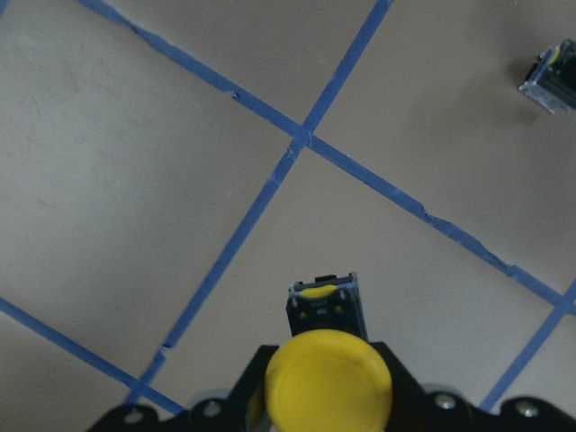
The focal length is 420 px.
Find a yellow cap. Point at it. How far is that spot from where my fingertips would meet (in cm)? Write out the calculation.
Where the fingertips would meet: pixel (321, 368), depth ~ 16.0 cm
Yellow cap: pixel (328, 382), depth ~ 12.9 cm
Forward = object depth - fingertip depth = 12.9 - 16.0 = -3.1 cm
Right of the fingertips ~ 0.0 cm
Down from the fingertips ~ -0.7 cm
Distance = sqrt(forward**2 + right**2 + down**2) = sqrt((-3.1)**2 + 0.0**2 + (-0.7)**2) = 3.2 cm
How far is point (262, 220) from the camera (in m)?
0.322
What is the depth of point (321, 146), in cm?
31.2
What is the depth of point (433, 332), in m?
0.331
